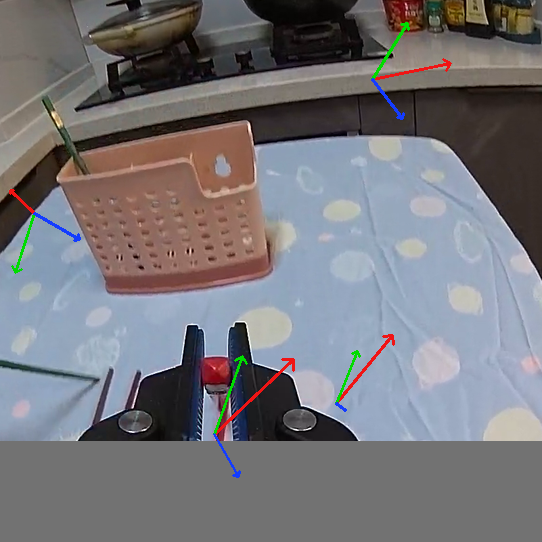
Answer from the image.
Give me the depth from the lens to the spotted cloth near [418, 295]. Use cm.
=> Approximately 37.3 cm.
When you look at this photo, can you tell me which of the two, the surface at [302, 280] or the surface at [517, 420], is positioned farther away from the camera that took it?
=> Probably the surface at [302, 280].
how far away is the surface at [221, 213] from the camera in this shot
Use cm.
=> It's roughly 38.2 cm from the lens.
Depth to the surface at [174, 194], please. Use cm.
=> Somewhere near 36.4 cm.
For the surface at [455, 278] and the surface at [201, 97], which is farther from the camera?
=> The surface at [201, 97], by depth.
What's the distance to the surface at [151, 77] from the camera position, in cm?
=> I'd say 100.4 cm.
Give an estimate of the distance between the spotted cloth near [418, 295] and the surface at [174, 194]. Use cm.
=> Just about 24.2 cm.
